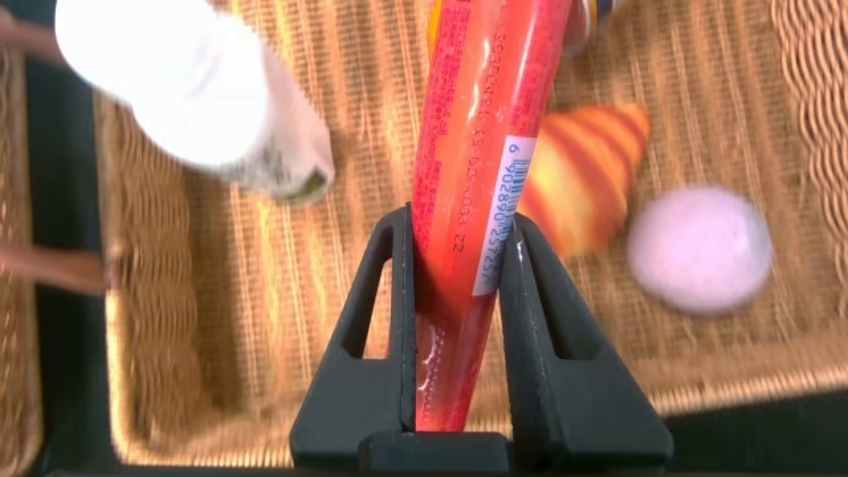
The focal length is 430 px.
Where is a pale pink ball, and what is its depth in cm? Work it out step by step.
Location: (698, 244)
Opposite edges: (700, 187), (700, 314)
Size in the image = 314 - 187 = 127 px
Physical size ≈ 6.7 cm
Depth = focal length · physical size / size in the image = 430 · 6.7 / 127 = 22.7 cm
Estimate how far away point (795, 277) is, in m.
0.258
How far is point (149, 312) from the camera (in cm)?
21.7
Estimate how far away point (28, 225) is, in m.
0.271
